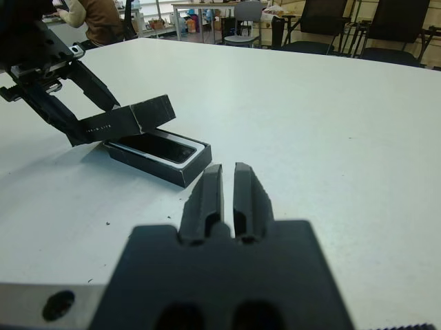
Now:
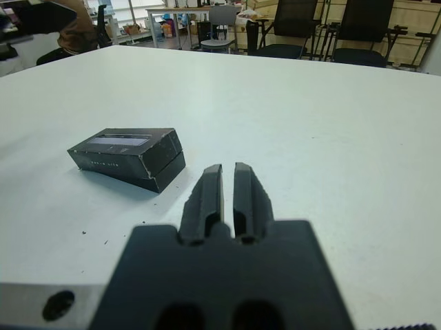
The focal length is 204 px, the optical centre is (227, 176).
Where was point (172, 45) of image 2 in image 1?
[195, 41]
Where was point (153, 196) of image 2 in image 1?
[179, 190]
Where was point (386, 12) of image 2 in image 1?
[420, 12]
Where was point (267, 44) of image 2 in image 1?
[292, 41]
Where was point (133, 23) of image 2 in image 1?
[158, 17]
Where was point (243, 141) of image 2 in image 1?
[272, 139]
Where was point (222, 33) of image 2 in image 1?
[246, 29]
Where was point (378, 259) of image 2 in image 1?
[429, 279]
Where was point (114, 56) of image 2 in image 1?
[138, 49]
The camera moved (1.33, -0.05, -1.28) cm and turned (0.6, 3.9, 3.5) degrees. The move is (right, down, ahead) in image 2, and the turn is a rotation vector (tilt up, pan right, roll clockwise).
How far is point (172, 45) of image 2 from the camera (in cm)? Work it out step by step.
Match in image 1: (195, 41)
Lens distortion: small
Without the rotation = (195, 41) rotated by (-0.6, -3.9, -3.5) degrees = (173, 45)
Disparity in x = 173 − 172 = 1 px, too small to triangulate
Depth by eye ≈ 319.7 cm
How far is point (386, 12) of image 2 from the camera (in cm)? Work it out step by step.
Match in image 1: (420, 12)
Lens distortion: too large to triangulate
Depth by eye ≈ 155.2 cm
